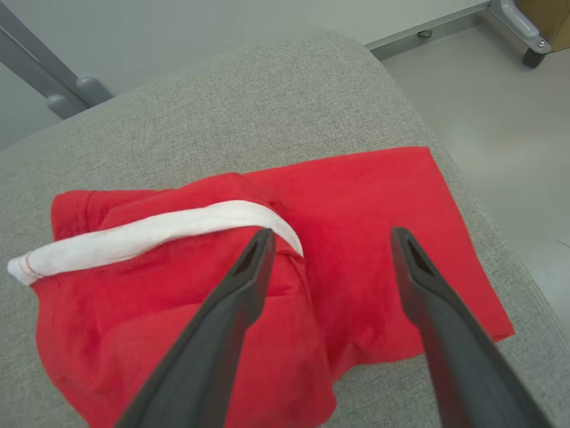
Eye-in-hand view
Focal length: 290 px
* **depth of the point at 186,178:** 25 centimetres.
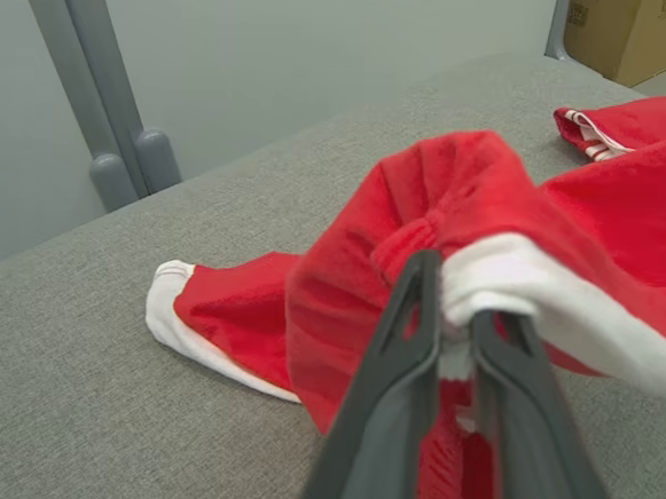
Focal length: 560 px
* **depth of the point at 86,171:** 69 centimetres.
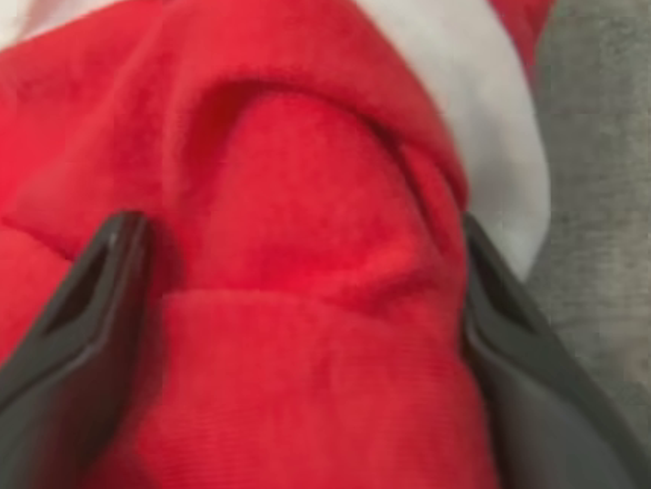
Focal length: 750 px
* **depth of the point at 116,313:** 9 centimetres.
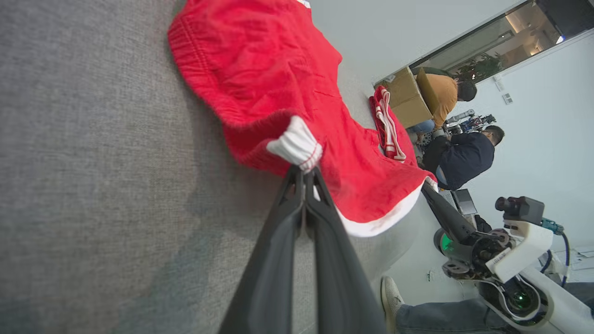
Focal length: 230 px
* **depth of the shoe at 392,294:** 87 centimetres.
